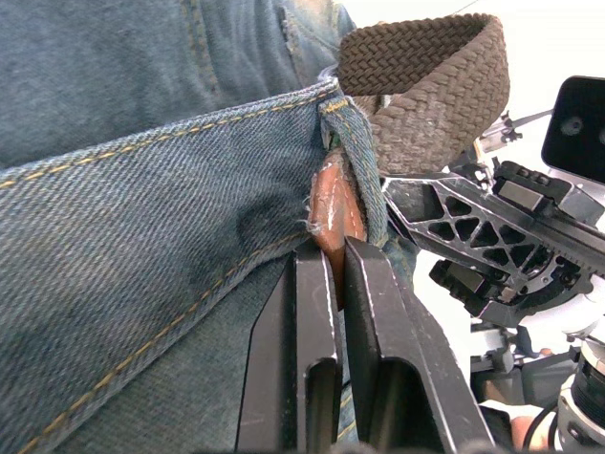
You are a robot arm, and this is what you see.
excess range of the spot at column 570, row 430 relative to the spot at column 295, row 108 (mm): 140
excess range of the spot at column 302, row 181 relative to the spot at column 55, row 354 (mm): 43
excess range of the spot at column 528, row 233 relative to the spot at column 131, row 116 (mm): 33
